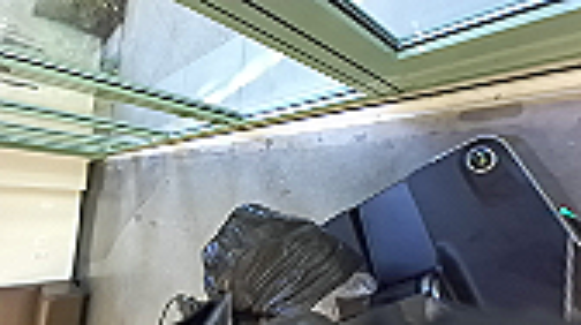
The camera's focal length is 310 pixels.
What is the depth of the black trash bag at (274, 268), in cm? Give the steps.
True size ≈ 25.8 cm
Endpoints: (218, 229), (317, 299)
Size in the image = √((317 - 218)² + (299 - 229)²) = 121 px
Distance from the camera = focal length × true size / size in the image = 310 × 25.8 / 121 = 66.1 cm
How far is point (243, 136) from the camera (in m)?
1.766
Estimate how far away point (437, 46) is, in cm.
73.6
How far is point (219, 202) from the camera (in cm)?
185.7
